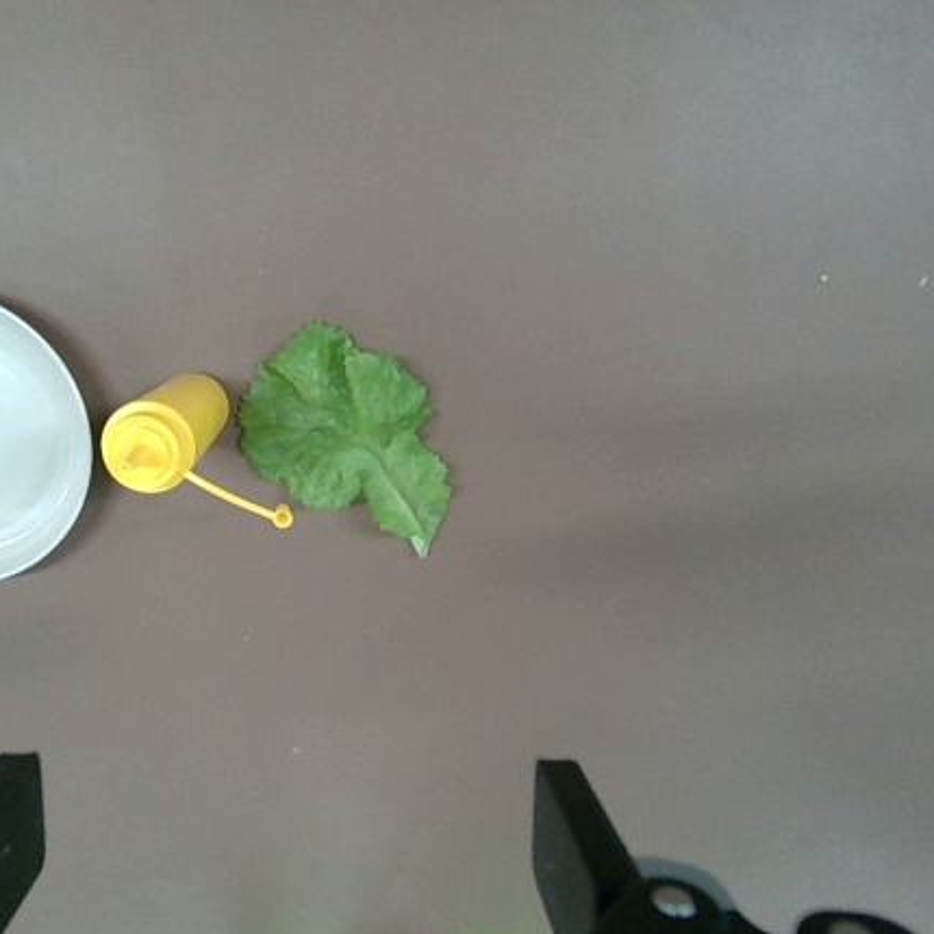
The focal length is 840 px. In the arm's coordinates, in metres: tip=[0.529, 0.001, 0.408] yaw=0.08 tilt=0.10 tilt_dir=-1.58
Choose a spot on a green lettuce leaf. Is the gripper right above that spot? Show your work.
Green lettuce leaf: pixel (333, 413)
Spot straight below the gripper: (333, 433)
Error right in the picture ≈ 0.001 m
Error up in the picture ≈ 0.013 m
Picture right, in the arm's axes = (cos(yaw), sin(yaw)) = (cos(0.08), sin(0.08)) = (0.997, 0.080)
Picture up, in the arm's axes = (-sin(yaw), cos(yaw)) = (-0.080, 0.997)
Move = error right × picture right + error up × picture up = 0.001 × (0.997, 0.080) + 0.013 × (-0.080, 0.997) = (0.000, 0.013) m
Target = tip + move = (0.529, 0.001) + (0.000, 0.013) = (0.529, 0.014) m
Distance to move = √(0.000² + 0.013²) = 0.013 m
Lined up (within 0.02 m)? 0.013 < 0.02, so yes
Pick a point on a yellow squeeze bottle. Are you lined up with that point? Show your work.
Yellow squeeze bottle: pixel (159, 435)
Spot straight below the gripper: (333, 433)
Error right in the picture ≈ -0.081 m
Error up in the picture ≈ 0.024 m
Picture right, in the arm's axes = (cos(yaw), sin(yaw)) = (cos(0.08), sin(0.08)) = (0.997, 0.080)
Picture up, in the arm's axes = (-sin(yaw), cos(yaw)) = (-0.080, 0.997)
Move = error right × picture right + error up × picture up = -0.081 × (0.997, 0.080) + 0.024 × (-0.080, 0.997) = (-0.083, 0.017) m
Target = tip + move = (0.529, 0.001) + (-0.083, 0.017) = (0.446, 0.018) m
Distance to move = √((-0.083)² + 0.017²) = 0.085 m
Lined up (within 0.02 m)? 0.085 ≥ 0.02, so no
